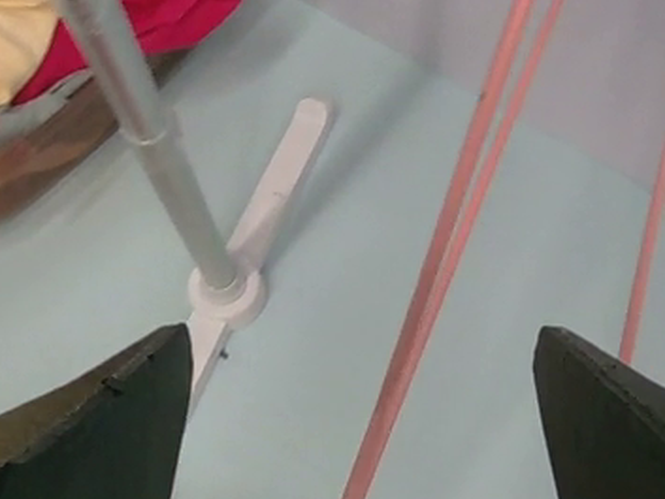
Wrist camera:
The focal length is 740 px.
Q1. In this picture, how far from the camera is point (215,42)? Reply in plain English.
A1. 70.6 centimetres or so.

Q2. In this picture, how far from the camera is point (61,270)? Reply in plain English.
A2. 61.6 centimetres or so.

Q3. In this picture, how far from the camera is point (4,422)? Reply in plain English.
A3. 9.7 centimetres or so.

Q4. In this picture, how far from the camera is point (164,467)? Reply in plain English.
A4. 13.3 centimetres or so.

Q5. In this picture, how far from the camera is point (370,405)? Reply in plain English.
A5. 55.4 centimetres or so.

Q6. In this picture, how far from the camera is point (618,70)? Reply in plain English.
A6. 53.5 centimetres or so.

Q7. Point (340,157) — depth? Reply in plain English.
A7. Somewhere near 64.6 centimetres.

